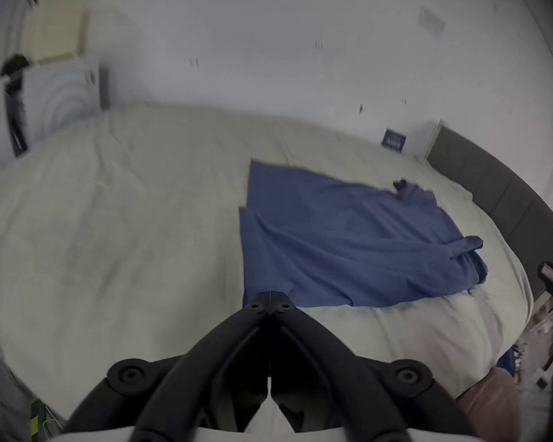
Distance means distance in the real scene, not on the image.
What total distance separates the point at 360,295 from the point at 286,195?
233 millimetres

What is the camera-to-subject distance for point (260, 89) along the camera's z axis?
919mm

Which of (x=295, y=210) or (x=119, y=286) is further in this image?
(x=295, y=210)

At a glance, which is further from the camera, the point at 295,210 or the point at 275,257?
the point at 295,210

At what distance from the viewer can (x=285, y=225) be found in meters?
0.334

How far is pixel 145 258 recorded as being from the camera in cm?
23.2

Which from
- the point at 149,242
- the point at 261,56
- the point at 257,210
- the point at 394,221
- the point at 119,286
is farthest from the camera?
the point at 261,56

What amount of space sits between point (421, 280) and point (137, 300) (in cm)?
45.9

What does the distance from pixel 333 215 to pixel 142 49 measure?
133.9cm

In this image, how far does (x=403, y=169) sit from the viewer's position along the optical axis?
751 mm

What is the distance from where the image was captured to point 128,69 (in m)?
0.738

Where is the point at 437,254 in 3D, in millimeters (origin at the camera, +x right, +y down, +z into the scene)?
(386, 88, 377)

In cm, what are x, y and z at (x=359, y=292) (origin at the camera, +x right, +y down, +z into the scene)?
(12.2, 10.6, 26.9)

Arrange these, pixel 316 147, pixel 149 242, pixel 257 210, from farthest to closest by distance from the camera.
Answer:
pixel 316 147 > pixel 257 210 > pixel 149 242

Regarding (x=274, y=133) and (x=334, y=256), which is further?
(x=274, y=133)

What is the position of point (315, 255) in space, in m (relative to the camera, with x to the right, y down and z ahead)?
(0.058, 0.051, 0.294)

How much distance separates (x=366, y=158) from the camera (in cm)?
72.5

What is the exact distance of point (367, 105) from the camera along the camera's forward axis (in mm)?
967

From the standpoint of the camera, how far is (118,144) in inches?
16.78

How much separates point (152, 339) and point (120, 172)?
35.8 cm

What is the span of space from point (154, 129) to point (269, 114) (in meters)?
0.672

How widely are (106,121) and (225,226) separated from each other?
769 mm

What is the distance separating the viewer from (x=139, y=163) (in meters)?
0.380
